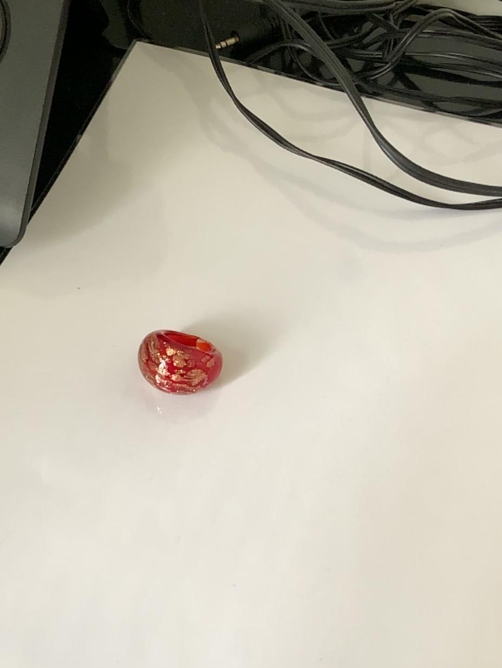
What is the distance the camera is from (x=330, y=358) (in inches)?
12.0

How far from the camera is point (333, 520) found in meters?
0.27

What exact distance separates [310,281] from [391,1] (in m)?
0.17

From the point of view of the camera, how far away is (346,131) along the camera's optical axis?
1.24ft

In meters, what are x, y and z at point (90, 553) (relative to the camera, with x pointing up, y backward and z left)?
(-0.07, -0.26, 0.05)

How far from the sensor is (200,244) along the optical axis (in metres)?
0.34

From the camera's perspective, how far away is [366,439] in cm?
29

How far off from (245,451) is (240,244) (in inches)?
3.6

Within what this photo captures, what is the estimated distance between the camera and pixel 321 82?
0.36m

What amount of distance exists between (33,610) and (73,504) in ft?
0.11

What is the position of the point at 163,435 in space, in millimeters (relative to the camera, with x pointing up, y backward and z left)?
(-33, -285, 29)

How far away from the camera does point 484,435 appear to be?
0.29 m

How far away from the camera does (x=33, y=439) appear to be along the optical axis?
0.28m

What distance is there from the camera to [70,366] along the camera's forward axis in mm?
299

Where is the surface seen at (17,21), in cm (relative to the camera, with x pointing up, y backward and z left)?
(11, -30, 8)

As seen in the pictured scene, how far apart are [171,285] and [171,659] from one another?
0.45 ft
